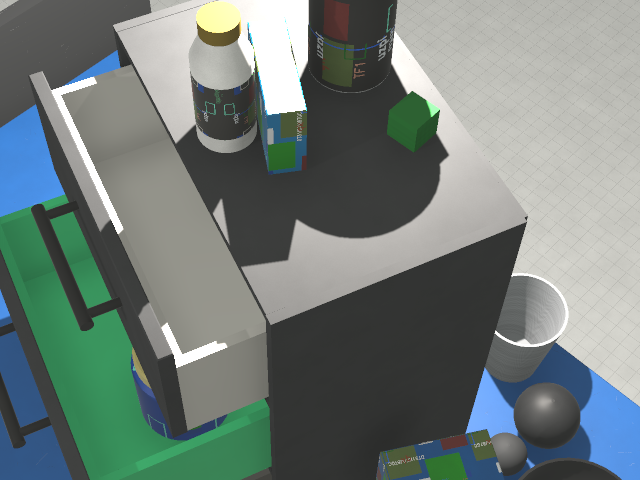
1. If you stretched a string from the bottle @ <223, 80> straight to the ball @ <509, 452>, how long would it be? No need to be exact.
about 21 inches
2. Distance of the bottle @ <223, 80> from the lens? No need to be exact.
about 31 inches
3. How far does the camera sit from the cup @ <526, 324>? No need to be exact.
about 48 inches
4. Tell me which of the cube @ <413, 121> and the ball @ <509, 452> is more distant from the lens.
the ball
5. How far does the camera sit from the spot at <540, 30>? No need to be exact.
about 108 inches
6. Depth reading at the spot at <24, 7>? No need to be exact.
about 51 inches
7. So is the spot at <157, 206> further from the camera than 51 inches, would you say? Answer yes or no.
no
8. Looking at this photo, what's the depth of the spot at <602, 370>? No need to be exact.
about 87 inches
